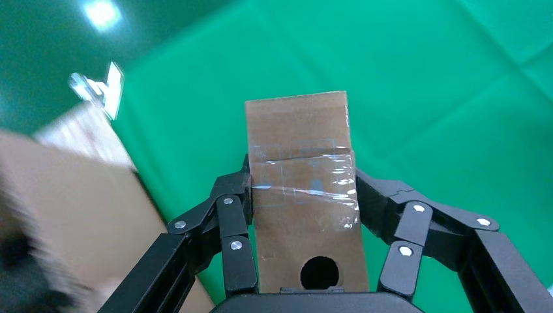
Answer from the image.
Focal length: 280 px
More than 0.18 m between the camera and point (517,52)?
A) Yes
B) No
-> A) Yes
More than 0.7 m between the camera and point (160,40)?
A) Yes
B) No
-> B) No
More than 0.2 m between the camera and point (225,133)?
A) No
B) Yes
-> B) Yes
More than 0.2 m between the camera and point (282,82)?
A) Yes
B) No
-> A) Yes
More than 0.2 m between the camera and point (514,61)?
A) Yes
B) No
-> A) Yes
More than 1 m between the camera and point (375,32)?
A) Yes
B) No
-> B) No
